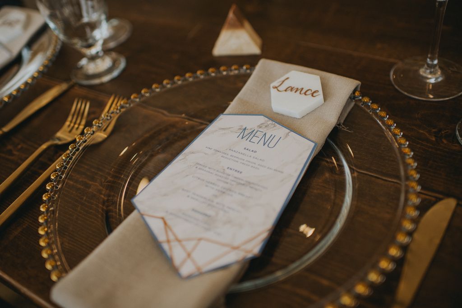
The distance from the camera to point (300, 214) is 432 mm.
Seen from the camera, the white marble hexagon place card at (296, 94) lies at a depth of 491 mm.
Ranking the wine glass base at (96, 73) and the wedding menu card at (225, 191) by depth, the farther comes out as the wine glass base.
